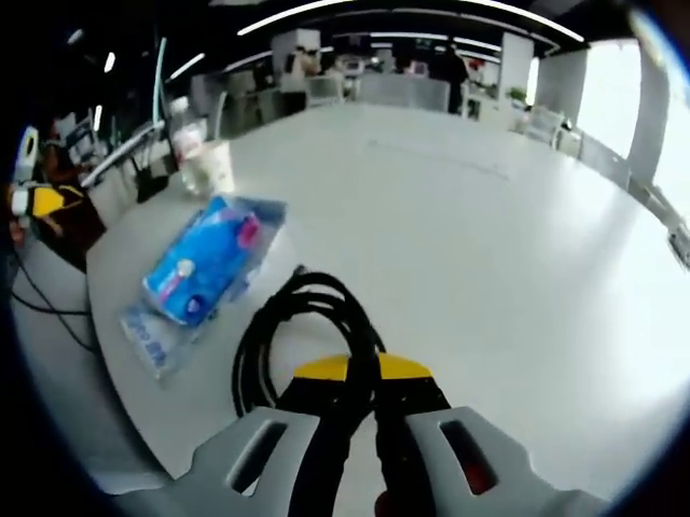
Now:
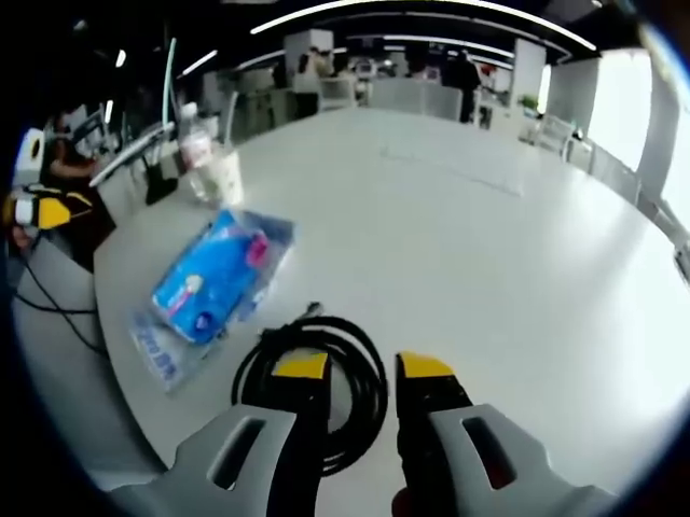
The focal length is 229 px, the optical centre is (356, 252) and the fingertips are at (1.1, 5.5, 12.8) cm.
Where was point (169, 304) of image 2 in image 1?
[160, 288]
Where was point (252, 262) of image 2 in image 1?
[244, 243]
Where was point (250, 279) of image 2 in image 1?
[242, 260]
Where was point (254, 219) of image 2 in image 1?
[245, 203]
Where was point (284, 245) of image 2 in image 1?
[275, 225]
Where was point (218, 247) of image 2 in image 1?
[209, 231]
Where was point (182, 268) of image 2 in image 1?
[174, 253]
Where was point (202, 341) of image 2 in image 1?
[193, 324]
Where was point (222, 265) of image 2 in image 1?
[213, 249]
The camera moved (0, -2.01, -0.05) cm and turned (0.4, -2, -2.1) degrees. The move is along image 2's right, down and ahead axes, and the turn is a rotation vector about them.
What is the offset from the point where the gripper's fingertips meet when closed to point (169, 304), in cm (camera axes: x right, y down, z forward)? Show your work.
Same point in image 1: (160, 288)
Lens distortion: too large to triangulate
Estimated depth ~ 14.8 cm
Right of the camera ~ -16.4 cm
Down from the camera ~ 4.6 cm
Offset = (right, down, depth) - fingertips = (-16.4, 4.6, 14.8) - (1.1, 5.5, 12.8) = (-17.5, -0.9, 2.0) cm
Between the fingers? no
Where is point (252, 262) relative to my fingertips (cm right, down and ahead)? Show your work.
Same point in image 1: (244, 243)
Lens distortion: too large to triangulate
Estimated depth ~ 21.0 cm
Right of the camera ~ -10.2 cm
Down from the camera ~ 1.0 cm
Offset = (right, down, depth) - fingertips = (-10.2, 1.0, 21.0) - (1.1, 5.5, 12.8) = (-11.3, -4.5, 8.2) cm
Between the fingers? no
